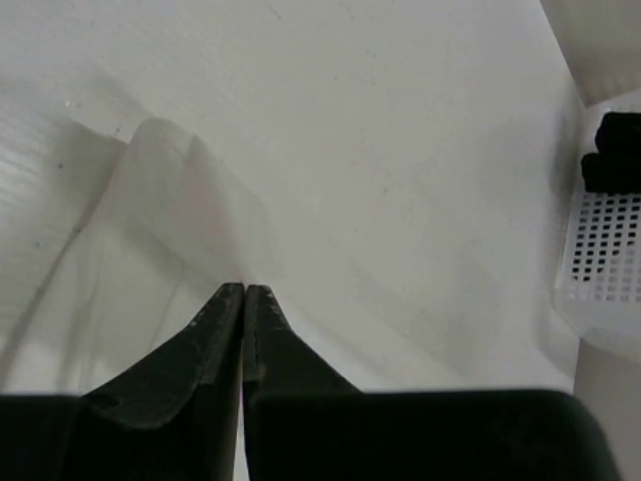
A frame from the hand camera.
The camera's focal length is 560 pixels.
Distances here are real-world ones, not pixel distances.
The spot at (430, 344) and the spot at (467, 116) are 7.4 inches apart.
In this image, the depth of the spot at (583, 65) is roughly 28.8 inches.
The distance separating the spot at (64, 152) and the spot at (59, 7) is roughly 2.0 inches.
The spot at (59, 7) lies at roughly 7.5 inches from the camera.
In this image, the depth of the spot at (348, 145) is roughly 13.3 inches.
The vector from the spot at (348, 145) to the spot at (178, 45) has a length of 5.2 inches.
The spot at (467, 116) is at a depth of 18.6 inches.
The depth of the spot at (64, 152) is 7.6 inches.
